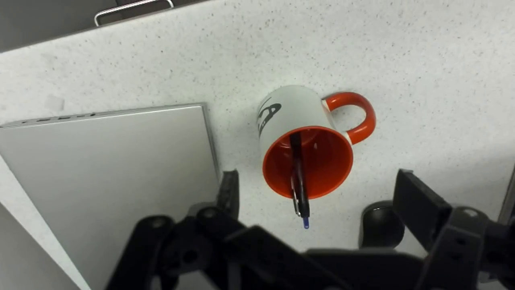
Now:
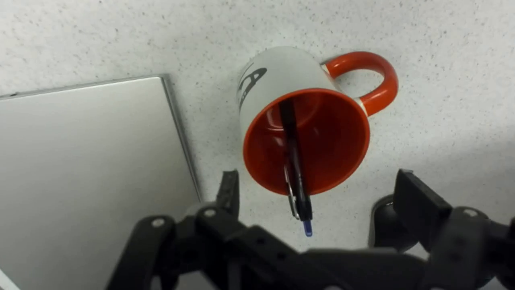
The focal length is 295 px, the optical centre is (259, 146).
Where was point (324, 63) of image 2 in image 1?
[324, 99]
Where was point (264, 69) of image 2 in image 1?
[279, 105]
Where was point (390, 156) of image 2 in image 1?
[377, 171]
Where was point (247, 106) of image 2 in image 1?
[266, 132]
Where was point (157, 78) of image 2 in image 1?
[199, 106]
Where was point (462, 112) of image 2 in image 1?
[435, 138]
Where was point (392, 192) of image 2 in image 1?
[379, 199]
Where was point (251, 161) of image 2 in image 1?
[267, 173]
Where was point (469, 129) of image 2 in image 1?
[442, 152]
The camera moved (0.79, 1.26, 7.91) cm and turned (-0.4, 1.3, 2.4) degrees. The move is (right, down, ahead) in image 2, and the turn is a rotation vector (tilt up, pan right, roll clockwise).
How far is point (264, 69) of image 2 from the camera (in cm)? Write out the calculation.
In image 1: (279, 105)
Lens distortion: small
With the camera's turn undone = (279, 105) rotated by (0.4, -1.3, -2.4) degrees = (271, 102)
Parallax in y = 102 - 69 = 33 px
Pixels from centre = 102 - 146 = -44 px
Depth = (focal length * move down - pixels from centre * move ahead) / parallax = (295 * 1.26 - (-44) * 7.91) / 33 = (371.7 - (-348.04)) / 33 = 719.74 / 33 = 21.8 cm
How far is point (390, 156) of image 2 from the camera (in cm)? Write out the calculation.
In image 1: (377, 171)
Lens distortion: small
With the camera's turn undone = (377, 171) rotated by (0.4, -1.3, -2.4) degrees = (370, 164)
Parallax in x = 370 - 390 = -20 px
Pixels from centre = 370 - 259 = 111 px
Depth = (focal length * move right - pixels from centre * move ahead) / parallax = (295 * 0.79 - 111 * 7.91) / (-20) = (233.05 - 878.01) / (-20) = -644.96 / (-20) = 32.2 cm
